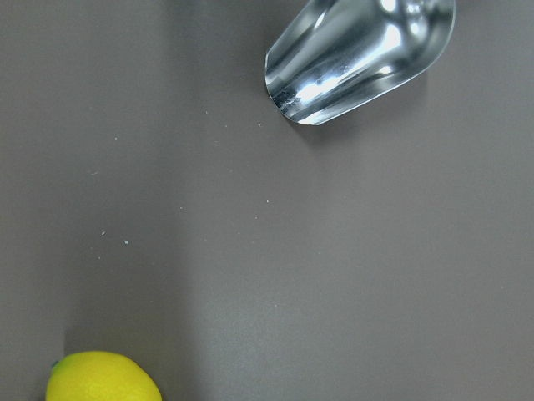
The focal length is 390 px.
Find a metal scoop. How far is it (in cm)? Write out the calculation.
Pixel: (345, 52)
Endpoints: (265, 62), (433, 62)
Span in the image = 433 - 265 = 168 px
True span ~ 12.6 cm
Distance = focal length * true span / span in the image = 390 * 12.6 / 168 = 29.2 cm
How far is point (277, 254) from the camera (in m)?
0.32
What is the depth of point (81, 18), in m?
0.30
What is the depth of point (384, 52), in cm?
29.8
